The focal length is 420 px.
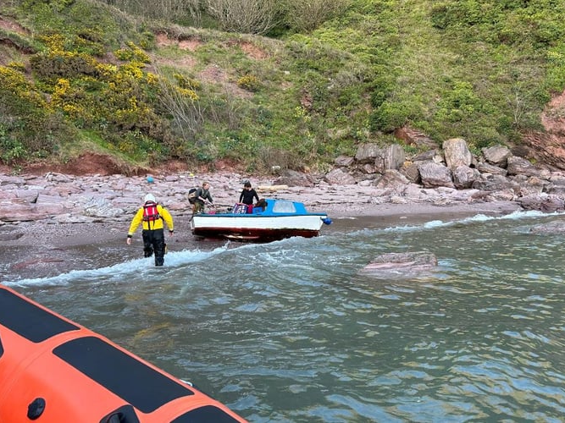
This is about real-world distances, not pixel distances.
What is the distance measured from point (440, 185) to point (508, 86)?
42.0 ft

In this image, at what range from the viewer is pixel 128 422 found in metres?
2.41

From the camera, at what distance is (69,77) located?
23354mm

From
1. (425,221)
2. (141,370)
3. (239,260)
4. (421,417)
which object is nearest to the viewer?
(141,370)

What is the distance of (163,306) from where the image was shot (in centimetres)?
721

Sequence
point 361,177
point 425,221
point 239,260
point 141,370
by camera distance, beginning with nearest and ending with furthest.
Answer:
1. point 141,370
2. point 239,260
3. point 425,221
4. point 361,177

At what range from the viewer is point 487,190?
72.4 ft

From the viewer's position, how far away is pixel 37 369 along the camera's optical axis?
115 inches

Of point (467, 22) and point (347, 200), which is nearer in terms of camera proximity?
point (347, 200)

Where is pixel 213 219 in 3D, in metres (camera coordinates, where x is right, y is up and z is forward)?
(-1.94, -0.22, 11.75)

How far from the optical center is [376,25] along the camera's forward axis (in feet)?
124

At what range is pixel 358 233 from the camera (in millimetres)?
13742

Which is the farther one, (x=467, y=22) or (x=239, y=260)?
(x=467, y=22)

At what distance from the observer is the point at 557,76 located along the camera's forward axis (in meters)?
28.4

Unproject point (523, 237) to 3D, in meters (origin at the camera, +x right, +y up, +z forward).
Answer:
(7.52, -0.81, 13.31)

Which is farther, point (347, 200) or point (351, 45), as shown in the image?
point (351, 45)

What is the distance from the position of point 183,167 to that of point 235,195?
5.41m

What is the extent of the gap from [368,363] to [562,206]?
62.6 ft

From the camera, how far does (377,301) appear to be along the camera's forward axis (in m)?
7.46

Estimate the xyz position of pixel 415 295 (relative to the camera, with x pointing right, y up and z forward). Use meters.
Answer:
(2.44, -1.55, 7.82)

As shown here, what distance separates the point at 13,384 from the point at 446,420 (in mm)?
3841

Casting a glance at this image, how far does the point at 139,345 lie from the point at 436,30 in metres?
38.9

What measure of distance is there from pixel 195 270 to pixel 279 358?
14.5 feet
